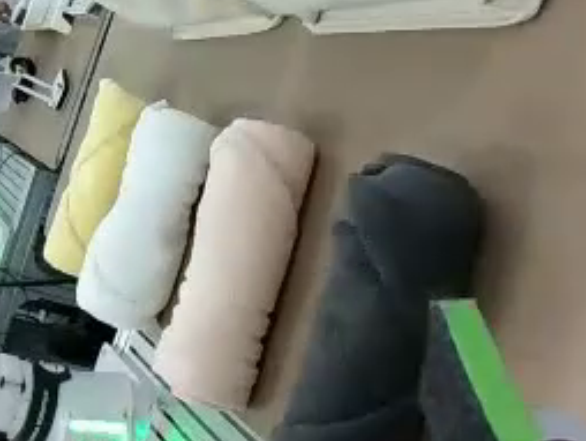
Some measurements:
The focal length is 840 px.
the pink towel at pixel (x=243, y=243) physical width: 6.8 cm
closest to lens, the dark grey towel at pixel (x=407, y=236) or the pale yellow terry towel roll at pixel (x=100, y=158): the dark grey towel
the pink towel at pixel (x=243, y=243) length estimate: 21.1 cm
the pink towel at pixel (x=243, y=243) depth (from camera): 59.7 cm
